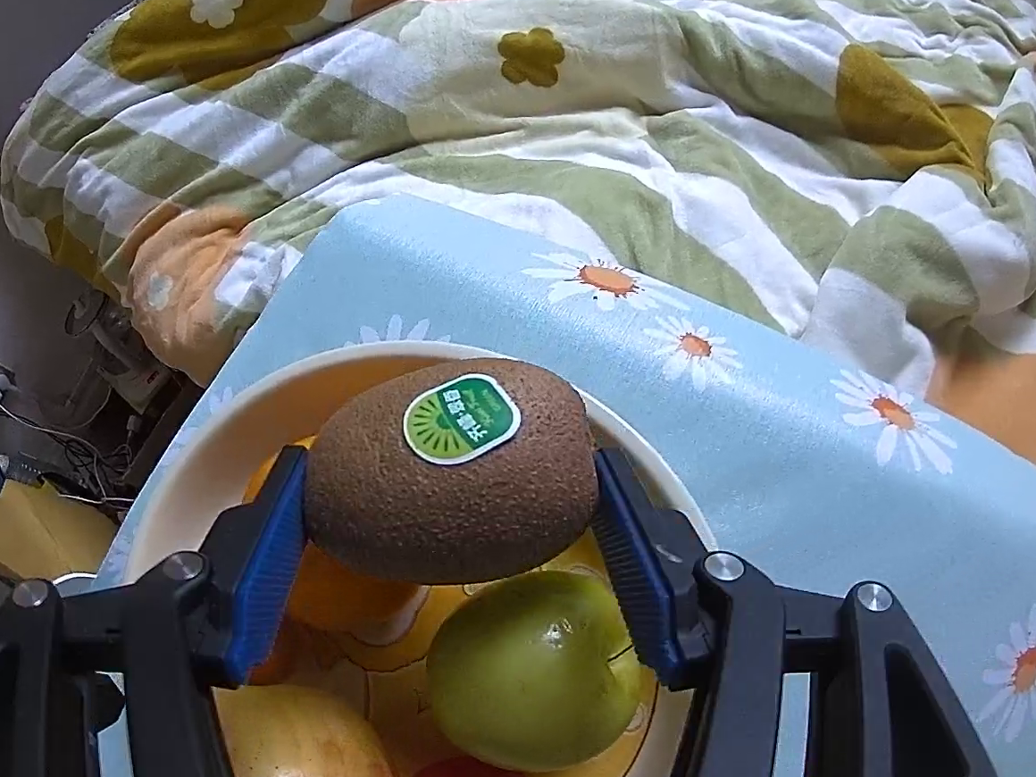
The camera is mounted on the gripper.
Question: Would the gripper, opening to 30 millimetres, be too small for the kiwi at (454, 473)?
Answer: yes

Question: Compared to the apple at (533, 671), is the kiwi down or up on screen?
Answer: up

